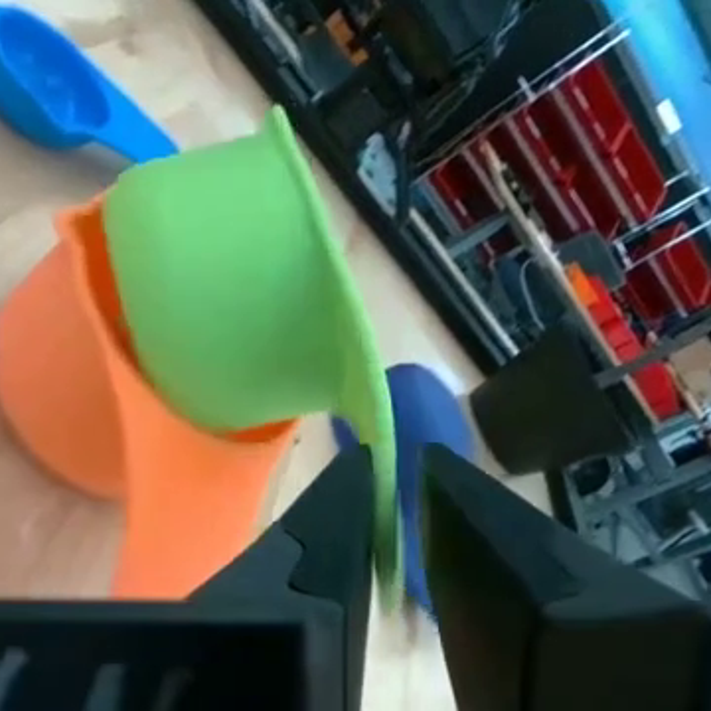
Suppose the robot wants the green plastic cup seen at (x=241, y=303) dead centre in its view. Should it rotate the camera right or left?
left
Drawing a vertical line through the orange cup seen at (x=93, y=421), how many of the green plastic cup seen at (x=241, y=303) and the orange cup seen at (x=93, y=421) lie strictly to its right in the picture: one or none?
one
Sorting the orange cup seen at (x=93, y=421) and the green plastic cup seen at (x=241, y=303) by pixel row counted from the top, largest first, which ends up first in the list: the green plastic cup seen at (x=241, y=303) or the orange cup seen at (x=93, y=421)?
the orange cup
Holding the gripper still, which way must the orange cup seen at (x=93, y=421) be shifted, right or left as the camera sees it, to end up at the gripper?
right
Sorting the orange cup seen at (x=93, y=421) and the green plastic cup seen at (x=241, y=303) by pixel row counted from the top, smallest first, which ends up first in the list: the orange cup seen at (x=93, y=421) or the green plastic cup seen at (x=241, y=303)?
the green plastic cup
